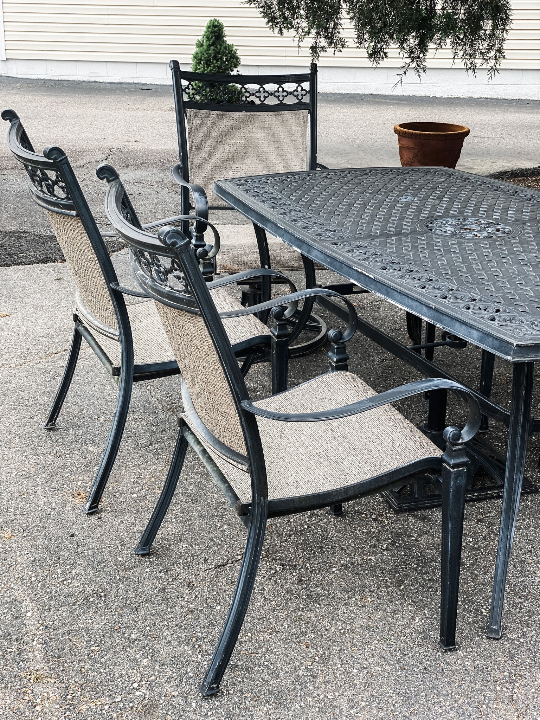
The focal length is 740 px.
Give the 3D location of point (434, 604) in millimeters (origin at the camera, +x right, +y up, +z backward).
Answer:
(450, -669, -2029)

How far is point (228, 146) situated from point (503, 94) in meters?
11.2

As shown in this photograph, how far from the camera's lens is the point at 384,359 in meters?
3.61

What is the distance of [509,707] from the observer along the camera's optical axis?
1702 millimetres

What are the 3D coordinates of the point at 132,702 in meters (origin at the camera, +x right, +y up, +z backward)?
(-0.32, -0.79, -1.71)

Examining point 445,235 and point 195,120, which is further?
point 195,120

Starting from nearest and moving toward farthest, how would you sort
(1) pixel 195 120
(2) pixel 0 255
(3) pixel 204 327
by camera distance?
(3) pixel 204 327 → (1) pixel 195 120 → (2) pixel 0 255

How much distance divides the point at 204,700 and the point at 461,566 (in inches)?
34.2

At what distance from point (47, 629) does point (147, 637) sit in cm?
27

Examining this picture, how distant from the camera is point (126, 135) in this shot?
9328mm

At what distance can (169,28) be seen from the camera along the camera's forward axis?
1330cm

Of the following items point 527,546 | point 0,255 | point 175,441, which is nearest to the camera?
point 527,546

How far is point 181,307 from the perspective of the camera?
153 centimetres

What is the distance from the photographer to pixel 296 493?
1722 mm

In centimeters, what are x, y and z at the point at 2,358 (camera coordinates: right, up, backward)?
(-126, 1, -350)

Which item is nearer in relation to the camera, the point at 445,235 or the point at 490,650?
the point at 490,650

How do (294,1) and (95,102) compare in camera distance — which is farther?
(95,102)

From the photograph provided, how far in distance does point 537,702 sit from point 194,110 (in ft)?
10.9

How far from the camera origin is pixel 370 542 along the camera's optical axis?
2.28 m

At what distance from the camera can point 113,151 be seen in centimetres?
837

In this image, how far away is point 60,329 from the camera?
3.86m

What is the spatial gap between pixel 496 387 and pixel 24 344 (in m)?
2.26

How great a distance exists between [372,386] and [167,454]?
103 cm
